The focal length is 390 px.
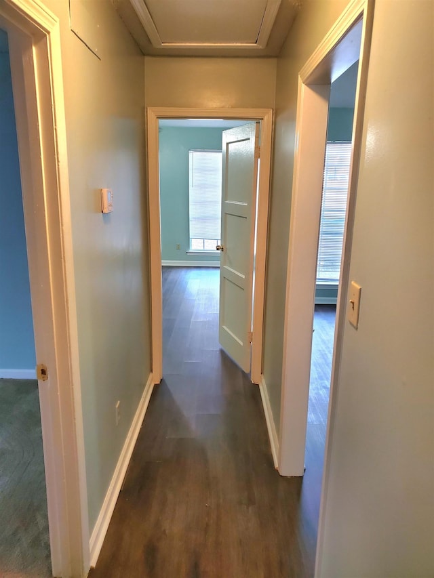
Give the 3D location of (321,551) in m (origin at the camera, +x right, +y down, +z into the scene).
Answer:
(0.37, 0.95, 1.39)

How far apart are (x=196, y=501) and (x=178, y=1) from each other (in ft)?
7.97

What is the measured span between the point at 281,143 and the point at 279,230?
0.53 meters

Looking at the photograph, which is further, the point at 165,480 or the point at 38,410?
the point at 38,410

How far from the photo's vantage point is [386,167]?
896 millimetres

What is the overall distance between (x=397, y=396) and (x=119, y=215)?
159 centimetres

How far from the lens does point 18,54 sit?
1133 mm

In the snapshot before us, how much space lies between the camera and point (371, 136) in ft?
3.23

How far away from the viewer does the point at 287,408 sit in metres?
2.07

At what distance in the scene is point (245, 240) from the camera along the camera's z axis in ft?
10.1

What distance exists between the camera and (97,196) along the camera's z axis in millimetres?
1631

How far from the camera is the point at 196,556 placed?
1.67 metres

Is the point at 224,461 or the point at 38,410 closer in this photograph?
the point at 224,461

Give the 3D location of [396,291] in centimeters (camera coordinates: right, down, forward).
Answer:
(39, 1, 84)

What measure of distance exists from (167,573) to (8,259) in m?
2.43

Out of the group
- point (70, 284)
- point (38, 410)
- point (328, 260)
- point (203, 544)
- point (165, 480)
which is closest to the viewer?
point (70, 284)

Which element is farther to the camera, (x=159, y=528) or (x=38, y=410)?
(x=38, y=410)

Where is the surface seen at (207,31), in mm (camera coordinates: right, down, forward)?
(-51, -1425, 2141)

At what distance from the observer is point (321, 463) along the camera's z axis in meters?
2.25

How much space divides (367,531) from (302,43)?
1.92 metres

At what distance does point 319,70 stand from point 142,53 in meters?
1.43

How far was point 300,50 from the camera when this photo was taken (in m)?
1.84

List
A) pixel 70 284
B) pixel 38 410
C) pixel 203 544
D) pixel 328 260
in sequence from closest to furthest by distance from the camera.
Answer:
pixel 70 284, pixel 203 544, pixel 38 410, pixel 328 260
